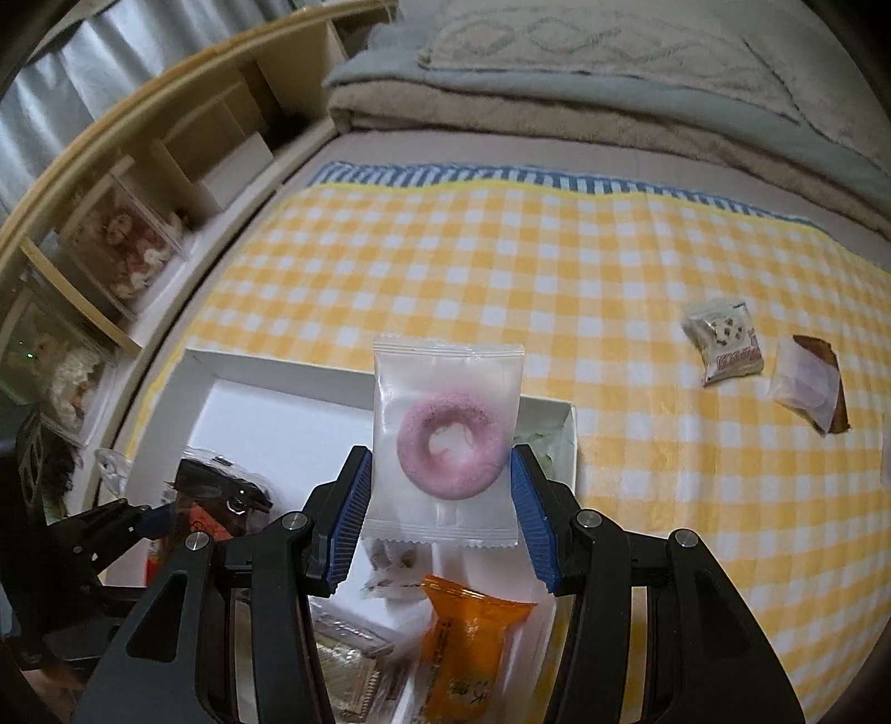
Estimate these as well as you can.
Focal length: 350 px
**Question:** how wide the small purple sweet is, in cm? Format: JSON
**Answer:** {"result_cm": 3.9}

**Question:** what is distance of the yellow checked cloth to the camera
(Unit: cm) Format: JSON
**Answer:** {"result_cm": 26.4}

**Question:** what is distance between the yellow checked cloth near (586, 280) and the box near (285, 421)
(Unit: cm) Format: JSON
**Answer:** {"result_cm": 26.8}

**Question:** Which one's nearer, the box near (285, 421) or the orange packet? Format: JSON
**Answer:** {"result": "orange packet"}

